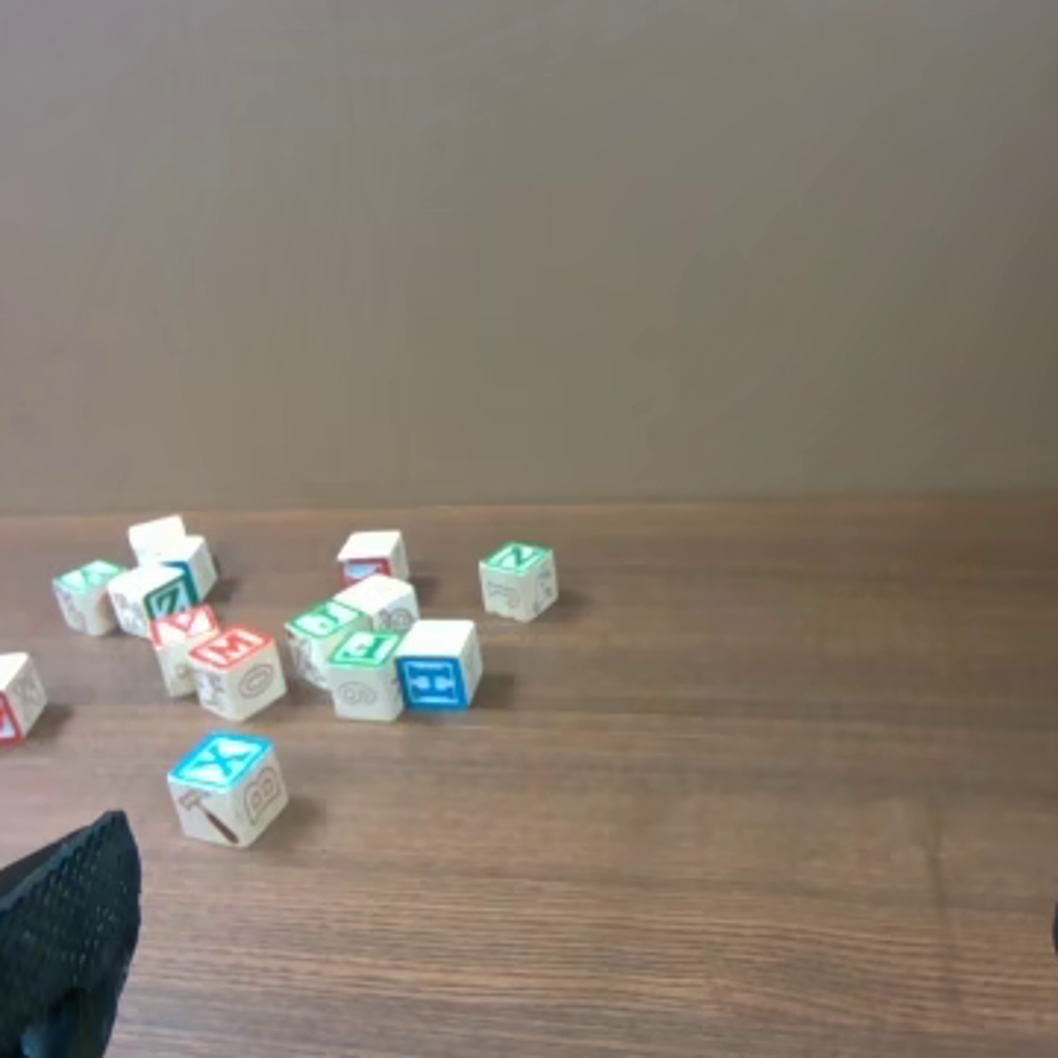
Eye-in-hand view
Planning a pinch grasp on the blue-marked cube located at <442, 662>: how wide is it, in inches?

About 1.5 inches.

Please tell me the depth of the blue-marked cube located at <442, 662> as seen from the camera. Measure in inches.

About 16.8 inches.

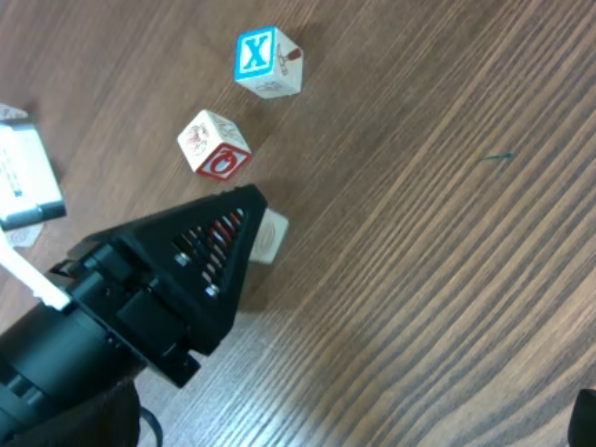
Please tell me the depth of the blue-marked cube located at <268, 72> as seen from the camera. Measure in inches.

About 10.2 inches.

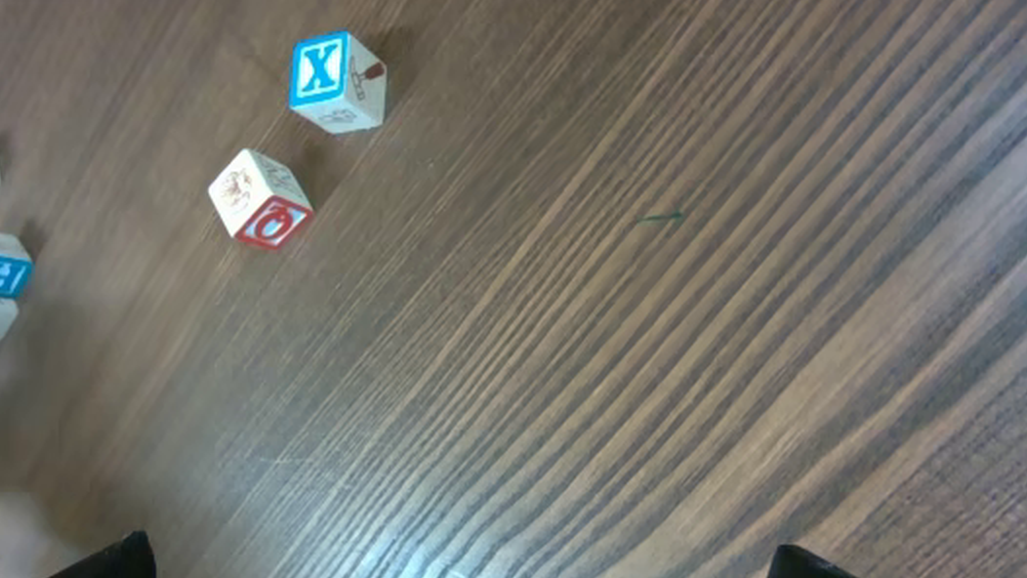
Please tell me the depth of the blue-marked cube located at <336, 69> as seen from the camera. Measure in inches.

About 10.3 inches.

